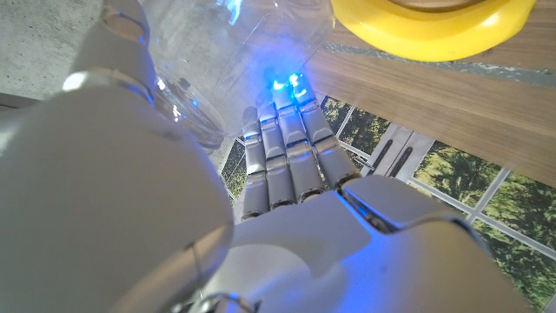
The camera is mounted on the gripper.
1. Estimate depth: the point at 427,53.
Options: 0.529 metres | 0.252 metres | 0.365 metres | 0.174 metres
0.174 metres
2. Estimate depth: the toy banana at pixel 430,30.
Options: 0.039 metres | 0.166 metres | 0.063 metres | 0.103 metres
0.166 metres
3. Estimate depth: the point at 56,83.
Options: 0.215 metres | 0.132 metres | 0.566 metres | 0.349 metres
0.566 metres
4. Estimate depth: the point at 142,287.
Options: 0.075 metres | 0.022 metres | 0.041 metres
0.041 metres
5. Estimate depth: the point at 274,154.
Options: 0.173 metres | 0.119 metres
0.119 metres
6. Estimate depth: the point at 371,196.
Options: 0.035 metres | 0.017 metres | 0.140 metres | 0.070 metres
0.070 metres
